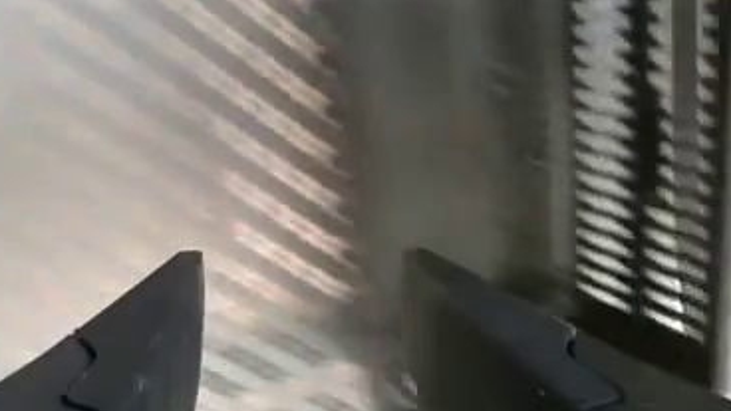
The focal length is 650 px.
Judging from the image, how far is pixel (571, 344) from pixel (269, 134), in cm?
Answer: 29.9
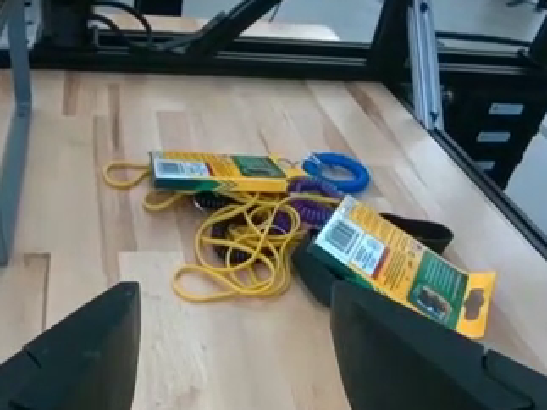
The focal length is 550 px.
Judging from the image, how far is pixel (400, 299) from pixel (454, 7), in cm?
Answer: 386.8
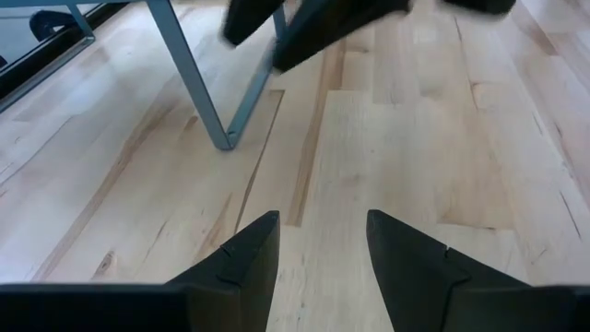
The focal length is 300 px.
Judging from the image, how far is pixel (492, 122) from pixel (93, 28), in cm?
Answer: 57.8
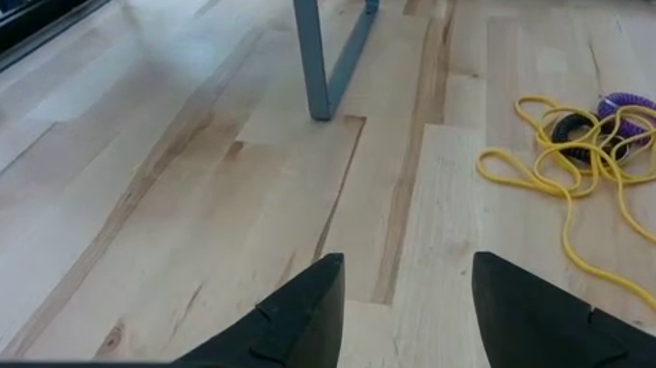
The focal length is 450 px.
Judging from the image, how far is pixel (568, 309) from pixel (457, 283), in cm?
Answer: 16.2
